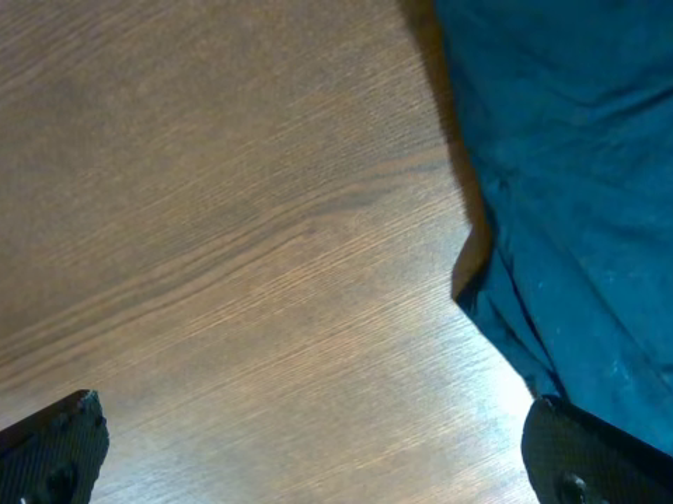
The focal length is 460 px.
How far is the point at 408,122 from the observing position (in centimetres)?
30.6

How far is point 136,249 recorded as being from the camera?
1.034 feet

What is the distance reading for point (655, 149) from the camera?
0.928 feet

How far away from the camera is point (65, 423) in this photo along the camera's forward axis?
0.254 feet

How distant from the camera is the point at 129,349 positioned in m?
0.33

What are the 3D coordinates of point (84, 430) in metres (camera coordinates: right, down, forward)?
(-0.048, 0.034, 0.084)

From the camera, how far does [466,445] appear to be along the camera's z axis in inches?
13.91

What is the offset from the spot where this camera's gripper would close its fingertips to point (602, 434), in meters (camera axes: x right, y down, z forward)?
(0.048, -0.005, -0.020)

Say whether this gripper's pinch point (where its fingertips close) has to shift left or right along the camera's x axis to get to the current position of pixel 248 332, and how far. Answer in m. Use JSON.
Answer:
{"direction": "left", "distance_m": 0.059}

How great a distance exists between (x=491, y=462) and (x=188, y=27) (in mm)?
384

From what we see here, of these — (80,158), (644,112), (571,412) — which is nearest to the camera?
(571,412)

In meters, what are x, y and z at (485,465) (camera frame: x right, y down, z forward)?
(0.115, 0.166, 0.357)

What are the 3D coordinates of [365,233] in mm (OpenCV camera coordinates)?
(20, -13, 319)

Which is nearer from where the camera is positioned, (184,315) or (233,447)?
(184,315)

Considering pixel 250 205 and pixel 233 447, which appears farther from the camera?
pixel 233 447

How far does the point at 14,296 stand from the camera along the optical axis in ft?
1.04

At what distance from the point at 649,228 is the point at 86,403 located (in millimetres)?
327

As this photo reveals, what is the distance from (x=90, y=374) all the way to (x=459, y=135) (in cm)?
31.7

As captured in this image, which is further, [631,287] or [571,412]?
[631,287]

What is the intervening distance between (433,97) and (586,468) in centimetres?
26.7

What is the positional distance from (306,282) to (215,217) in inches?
3.08

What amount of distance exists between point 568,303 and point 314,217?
0.591ft

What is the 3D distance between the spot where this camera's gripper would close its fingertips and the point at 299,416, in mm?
265

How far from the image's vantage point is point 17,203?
30.6 cm

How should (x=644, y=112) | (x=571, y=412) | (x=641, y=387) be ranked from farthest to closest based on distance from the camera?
(x=641, y=387)
(x=644, y=112)
(x=571, y=412)

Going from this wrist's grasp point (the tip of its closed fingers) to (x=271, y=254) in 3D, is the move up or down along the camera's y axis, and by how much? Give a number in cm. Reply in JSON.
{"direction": "up", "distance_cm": 3.3}

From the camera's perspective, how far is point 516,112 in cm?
27.5
